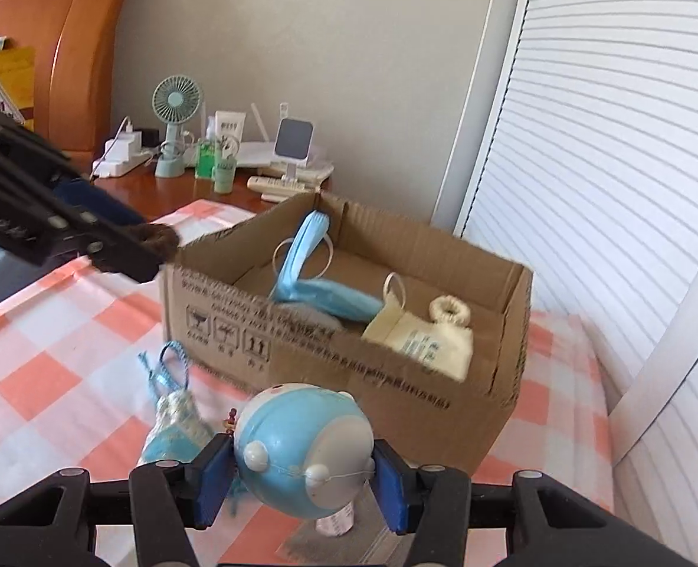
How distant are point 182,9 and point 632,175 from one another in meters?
0.97

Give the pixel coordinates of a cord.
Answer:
(187, 358)

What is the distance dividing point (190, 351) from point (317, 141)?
822mm

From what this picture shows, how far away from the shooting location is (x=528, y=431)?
1.080ft

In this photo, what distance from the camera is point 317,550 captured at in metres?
0.21

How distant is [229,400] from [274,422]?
200mm

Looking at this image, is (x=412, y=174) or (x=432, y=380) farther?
(x=412, y=174)

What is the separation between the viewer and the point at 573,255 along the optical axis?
0.58 metres

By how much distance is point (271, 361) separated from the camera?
28.7cm

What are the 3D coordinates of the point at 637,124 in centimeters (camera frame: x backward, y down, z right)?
(-45.3, -21.8, 37.4)

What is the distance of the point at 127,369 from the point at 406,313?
250mm

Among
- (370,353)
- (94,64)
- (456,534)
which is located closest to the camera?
(456,534)

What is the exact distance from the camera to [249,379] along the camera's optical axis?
304mm

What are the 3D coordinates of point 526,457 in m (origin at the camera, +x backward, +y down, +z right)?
(-0.302, 0.128, 0.141)

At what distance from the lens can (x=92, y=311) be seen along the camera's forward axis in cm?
35.0

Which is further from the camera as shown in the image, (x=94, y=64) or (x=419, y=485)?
(x=94, y=64)

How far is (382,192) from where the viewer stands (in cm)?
110.4

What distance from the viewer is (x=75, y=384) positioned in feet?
0.90
